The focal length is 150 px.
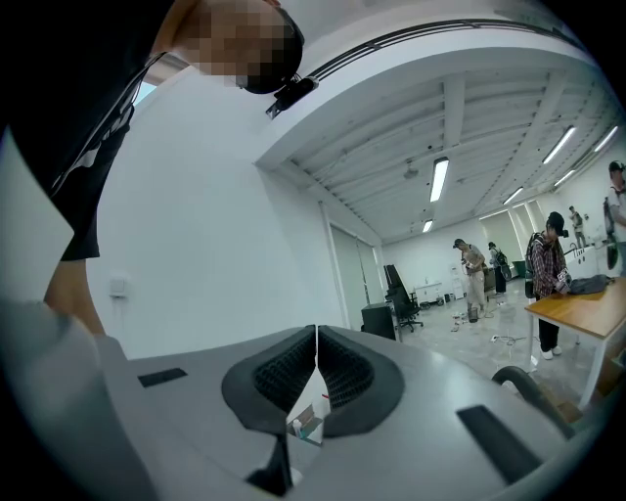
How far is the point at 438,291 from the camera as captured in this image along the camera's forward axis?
4.150 metres

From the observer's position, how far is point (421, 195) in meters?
2.651

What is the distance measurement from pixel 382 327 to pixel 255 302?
1681 millimetres

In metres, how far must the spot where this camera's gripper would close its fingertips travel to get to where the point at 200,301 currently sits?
0.831

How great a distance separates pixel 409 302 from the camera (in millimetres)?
4075

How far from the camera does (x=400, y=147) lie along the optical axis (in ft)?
4.887

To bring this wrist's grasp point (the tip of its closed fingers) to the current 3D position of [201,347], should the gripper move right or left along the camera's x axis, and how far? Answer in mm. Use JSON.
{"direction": "left", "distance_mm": 574}

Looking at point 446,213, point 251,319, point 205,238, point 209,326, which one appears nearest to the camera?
point 209,326

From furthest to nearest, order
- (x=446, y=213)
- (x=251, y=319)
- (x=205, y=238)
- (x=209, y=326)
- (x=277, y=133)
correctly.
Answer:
(x=446, y=213), (x=277, y=133), (x=251, y=319), (x=205, y=238), (x=209, y=326)

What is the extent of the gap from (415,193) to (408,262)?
2943mm

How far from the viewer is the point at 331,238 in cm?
204.3

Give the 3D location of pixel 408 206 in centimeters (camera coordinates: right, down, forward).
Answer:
(219.1, -109.3, 311.1)

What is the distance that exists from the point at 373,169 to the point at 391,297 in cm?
347.1

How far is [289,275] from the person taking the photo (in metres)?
1.249

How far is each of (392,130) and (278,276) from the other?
1.921m

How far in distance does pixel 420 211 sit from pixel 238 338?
4.462m

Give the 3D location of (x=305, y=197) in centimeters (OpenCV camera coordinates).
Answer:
(-13.6, -72.1, 184.5)

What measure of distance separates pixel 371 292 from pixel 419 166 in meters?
3.051

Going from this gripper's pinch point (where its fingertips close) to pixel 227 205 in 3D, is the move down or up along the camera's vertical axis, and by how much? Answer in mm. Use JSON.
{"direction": "up", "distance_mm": 380}

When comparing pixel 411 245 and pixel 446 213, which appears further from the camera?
pixel 411 245

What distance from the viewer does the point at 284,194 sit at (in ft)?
4.885

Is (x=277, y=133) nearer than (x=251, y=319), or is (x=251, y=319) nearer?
(x=251, y=319)

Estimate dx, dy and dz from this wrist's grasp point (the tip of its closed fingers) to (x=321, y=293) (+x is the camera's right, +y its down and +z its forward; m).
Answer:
(0.063, 0.382, 1.461)

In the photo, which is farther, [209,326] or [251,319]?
[251,319]

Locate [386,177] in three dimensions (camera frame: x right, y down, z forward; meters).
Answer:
(1.118, -1.192, 2.069)

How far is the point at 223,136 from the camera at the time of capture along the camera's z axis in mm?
968

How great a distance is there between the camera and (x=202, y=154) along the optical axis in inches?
31.53
